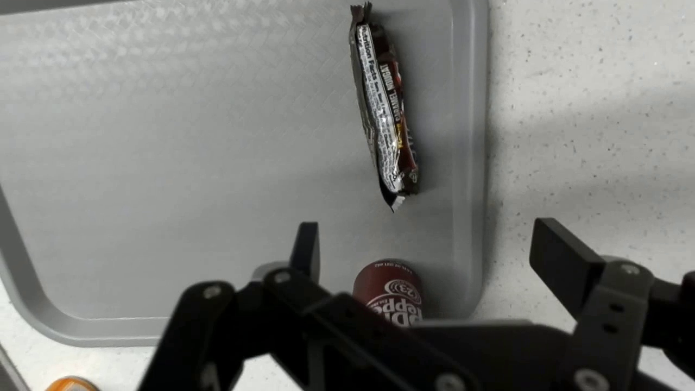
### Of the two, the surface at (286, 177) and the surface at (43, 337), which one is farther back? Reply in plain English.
The surface at (43, 337) lies farther out.

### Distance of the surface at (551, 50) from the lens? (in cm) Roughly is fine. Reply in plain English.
That's 27 centimeters.

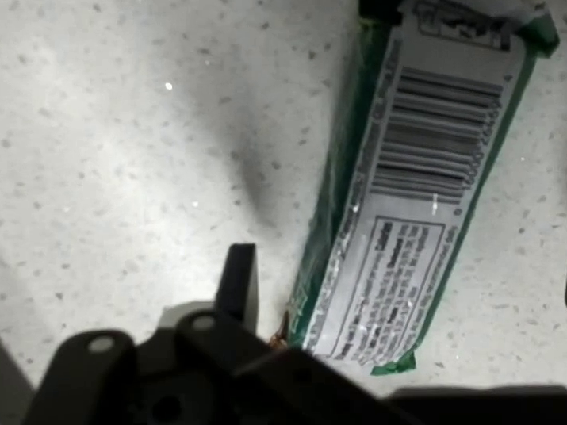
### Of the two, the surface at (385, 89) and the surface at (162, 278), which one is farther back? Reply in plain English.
The surface at (162, 278) lies farther out.

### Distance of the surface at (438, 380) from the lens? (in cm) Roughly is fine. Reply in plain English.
That's 21 centimeters.

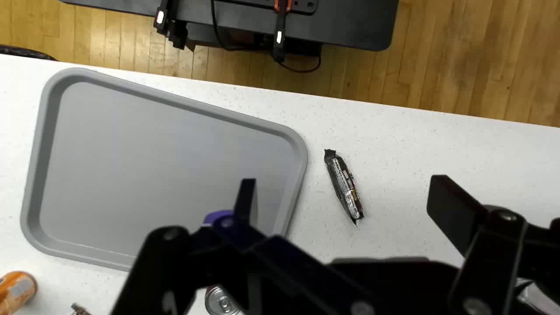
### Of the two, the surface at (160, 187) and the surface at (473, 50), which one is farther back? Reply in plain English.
The surface at (473, 50) lies farther out.

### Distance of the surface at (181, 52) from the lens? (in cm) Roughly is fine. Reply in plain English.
That's 131 centimeters.

